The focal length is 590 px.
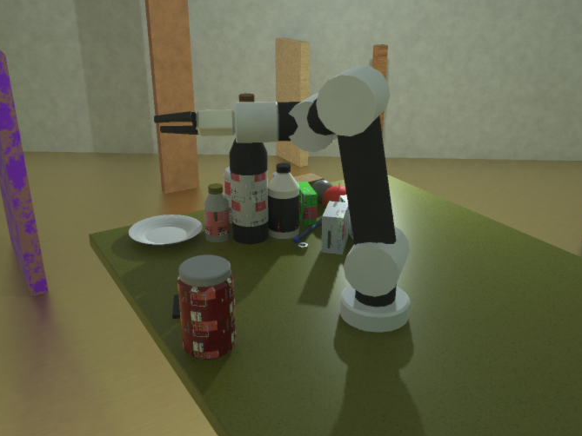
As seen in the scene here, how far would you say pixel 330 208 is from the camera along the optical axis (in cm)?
117.9

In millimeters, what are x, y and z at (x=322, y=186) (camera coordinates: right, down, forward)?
(74, -75, 1386)

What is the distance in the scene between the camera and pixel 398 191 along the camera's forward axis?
149.5cm

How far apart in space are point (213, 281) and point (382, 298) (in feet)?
0.903

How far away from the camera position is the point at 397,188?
4.981ft

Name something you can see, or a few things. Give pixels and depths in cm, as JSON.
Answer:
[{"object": "bottle", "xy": [249, 189], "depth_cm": 116.3}, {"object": "plate", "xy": [165, 229], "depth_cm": 126.7}, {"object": "box", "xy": [335, 227], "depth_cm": 114.7}, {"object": "jar", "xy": [207, 307], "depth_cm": 81.5}]

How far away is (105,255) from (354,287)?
0.531m

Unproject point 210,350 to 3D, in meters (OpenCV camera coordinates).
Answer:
(-0.116, 0.190, 0.844)

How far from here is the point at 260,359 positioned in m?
0.857

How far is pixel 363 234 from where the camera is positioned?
2.902ft

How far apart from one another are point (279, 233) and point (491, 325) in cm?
47.0

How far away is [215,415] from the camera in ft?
2.465

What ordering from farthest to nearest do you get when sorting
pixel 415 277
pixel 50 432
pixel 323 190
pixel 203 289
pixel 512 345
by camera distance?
pixel 50 432 → pixel 323 190 → pixel 415 277 → pixel 512 345 → pixel 203 289

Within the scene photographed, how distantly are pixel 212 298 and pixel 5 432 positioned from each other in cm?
119.2

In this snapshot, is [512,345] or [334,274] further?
[334,274]

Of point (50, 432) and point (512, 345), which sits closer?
point (512, 345)

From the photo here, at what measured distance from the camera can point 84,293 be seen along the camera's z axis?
2.345m

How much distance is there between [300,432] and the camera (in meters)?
0.724
